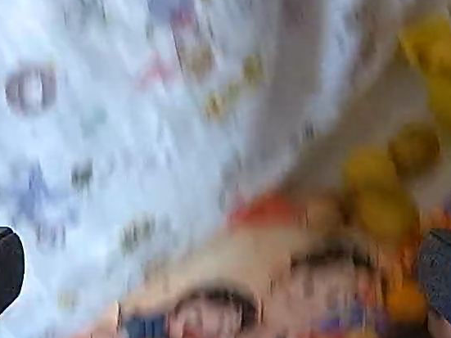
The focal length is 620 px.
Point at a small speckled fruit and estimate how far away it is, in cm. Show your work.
Pixel: (388, 214)
Edges: (386, 189), (386, 240)
Apparent size = 240 - 189 = 51 px
Actual size ≈ 4.4 cm
Depth = focal length × actual size / apparent size = 620 × 4.4 / 51 = 53.5 cm
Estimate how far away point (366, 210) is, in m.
0.509
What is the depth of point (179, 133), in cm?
46.8
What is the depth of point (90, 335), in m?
0.492
